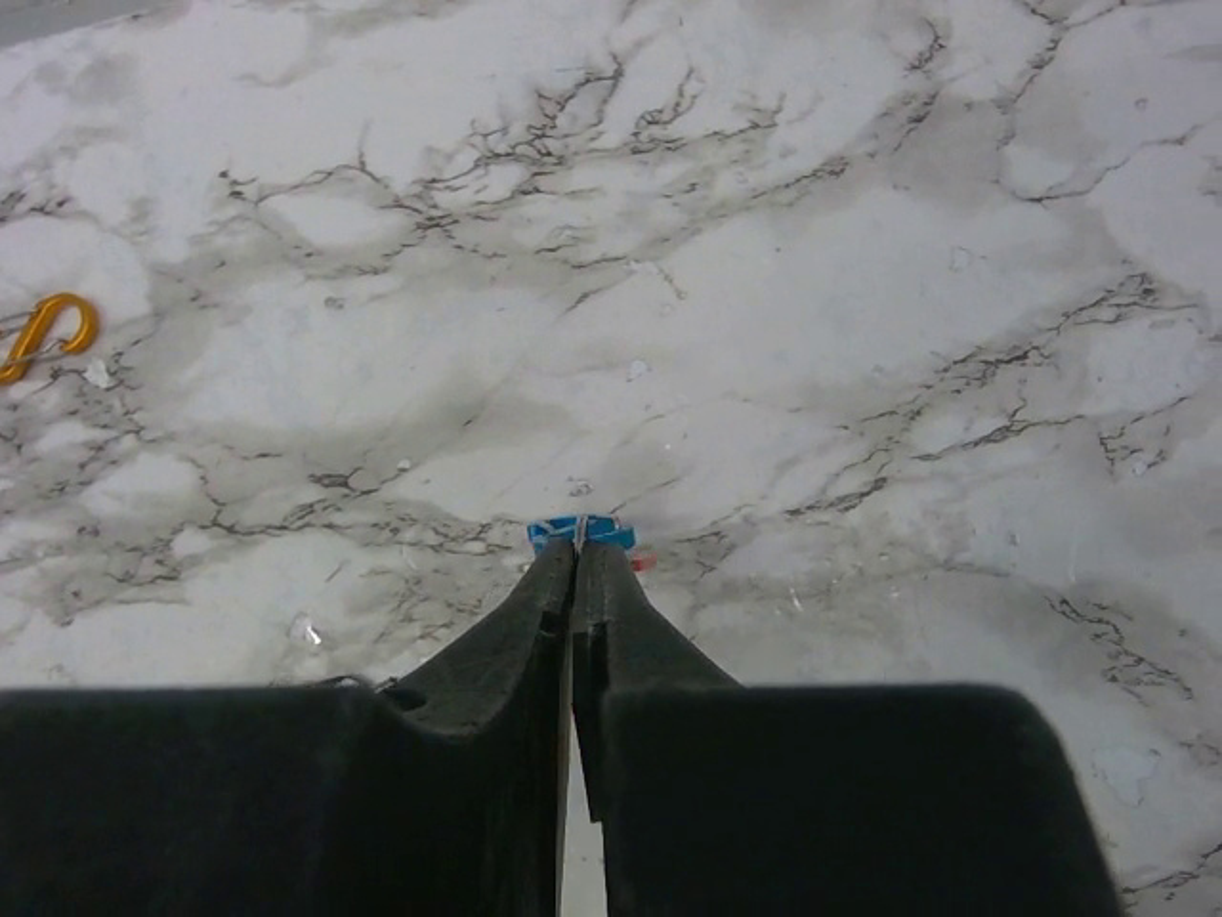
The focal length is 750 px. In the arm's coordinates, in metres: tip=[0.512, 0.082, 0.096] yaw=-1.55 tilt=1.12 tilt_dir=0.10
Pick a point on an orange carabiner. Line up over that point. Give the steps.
Orange carabiner: pixel (48, 310)
Where the gripper would land: (633, 580)
Offset right in the picture ≈ -0.209 m
Offset up in the picture ≈ 0.100 m
Picture right, in the arm's axes = (cos(yaw), sin(yaw)) = (cos(-1.55), sin(-1.55)) = (0.021, -1.000)
Picture up, in the arm's axes = (-sin(yaw), cos(yaw)) = (1.000, 0.021)
Move = offset right × picture right + offset up × picture up = -0.209 × (0.021, -1.000) + 0.100 × (1.000, 0.021) = (0.096, 0.211) m
Target = tip + move = (0.512, 0.082) + (0.096, 0.211) = (0.608, 0.293) m
Length of the move = √(0.096² + 0.211²) = 0.232 m
Lined up to begin with (within 0.02 m)? 0.232 ≥ 0.02, so no
